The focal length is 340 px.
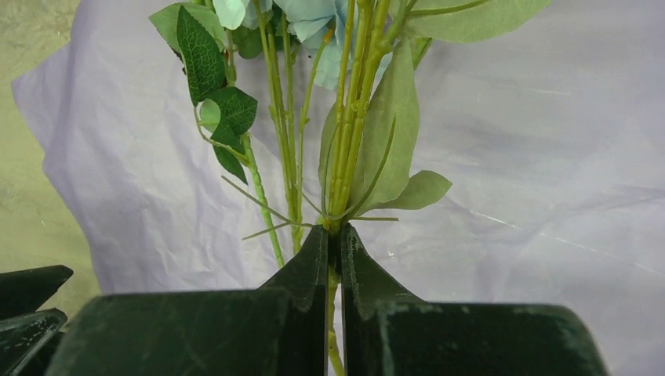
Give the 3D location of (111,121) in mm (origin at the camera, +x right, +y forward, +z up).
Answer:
(-197, 292, 62)

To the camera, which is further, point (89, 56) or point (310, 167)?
point (89, 56)

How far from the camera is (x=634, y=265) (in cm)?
20.3

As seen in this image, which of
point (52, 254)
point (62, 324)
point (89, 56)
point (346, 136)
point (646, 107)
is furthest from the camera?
point (52, 254)

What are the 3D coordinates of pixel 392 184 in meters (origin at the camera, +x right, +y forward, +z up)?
(0.020, 0.126, 0.003)

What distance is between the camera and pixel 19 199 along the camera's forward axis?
383 millimetres

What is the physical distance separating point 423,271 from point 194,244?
20.1cm

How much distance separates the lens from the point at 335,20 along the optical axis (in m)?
0.199

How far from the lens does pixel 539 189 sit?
8.20 inches

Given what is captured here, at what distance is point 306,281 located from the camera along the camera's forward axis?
3.34 inches

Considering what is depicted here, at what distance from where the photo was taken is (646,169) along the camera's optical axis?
0.190 metres

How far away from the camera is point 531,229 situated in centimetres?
21.2

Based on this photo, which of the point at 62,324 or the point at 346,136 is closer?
the point at 346,136

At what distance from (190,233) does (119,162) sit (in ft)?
0.295

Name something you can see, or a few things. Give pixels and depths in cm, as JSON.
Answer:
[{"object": "leaves", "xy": [392, 133], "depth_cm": 12.0}]

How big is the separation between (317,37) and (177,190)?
0.596 feet

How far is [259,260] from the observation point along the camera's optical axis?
0.288m

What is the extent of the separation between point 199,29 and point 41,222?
34.6cm
